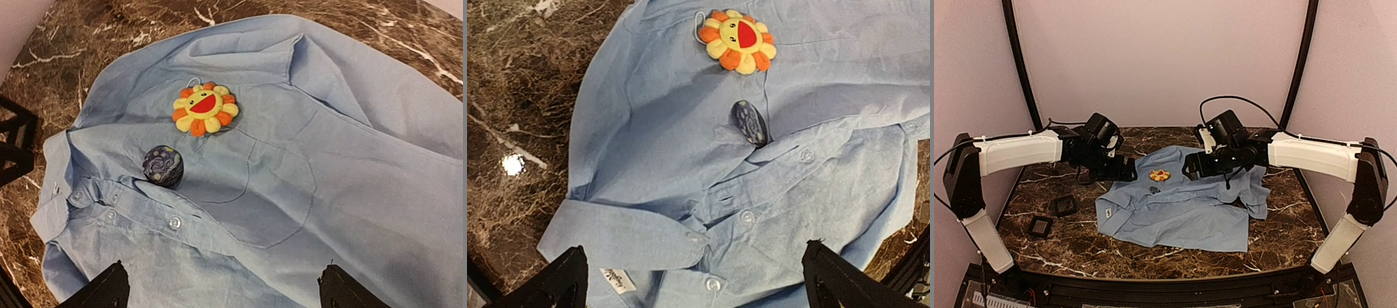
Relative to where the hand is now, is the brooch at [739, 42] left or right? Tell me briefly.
It's right for the brooch at [739, 42].
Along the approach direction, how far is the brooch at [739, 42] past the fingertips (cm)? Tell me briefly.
16.7 cm forward.
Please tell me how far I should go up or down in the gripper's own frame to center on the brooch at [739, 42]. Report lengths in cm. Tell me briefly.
Around 6.3 cm up, I think.
